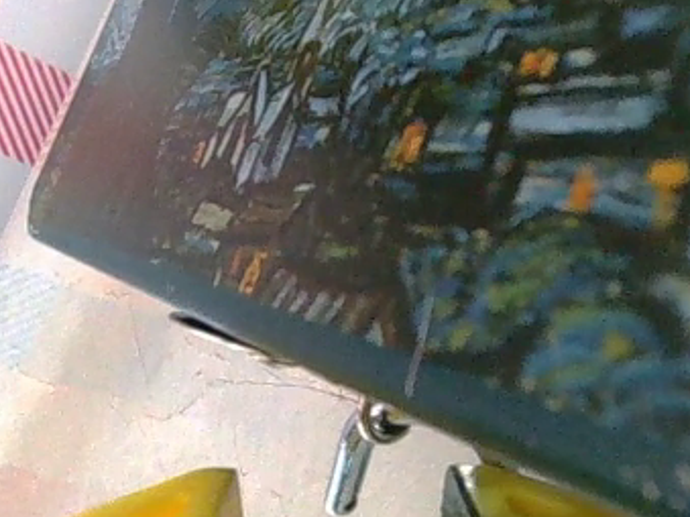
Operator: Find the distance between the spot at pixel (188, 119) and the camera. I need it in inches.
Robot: 3.9 inches
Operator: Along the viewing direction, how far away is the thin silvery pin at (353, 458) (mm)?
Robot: 162 millimetres
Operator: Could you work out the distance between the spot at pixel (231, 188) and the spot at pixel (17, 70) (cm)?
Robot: 65.9 centimetres
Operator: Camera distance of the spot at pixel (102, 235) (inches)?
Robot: 4.3 inches
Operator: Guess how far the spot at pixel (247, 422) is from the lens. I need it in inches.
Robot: 8.1 inches
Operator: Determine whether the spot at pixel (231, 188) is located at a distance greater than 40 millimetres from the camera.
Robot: yes
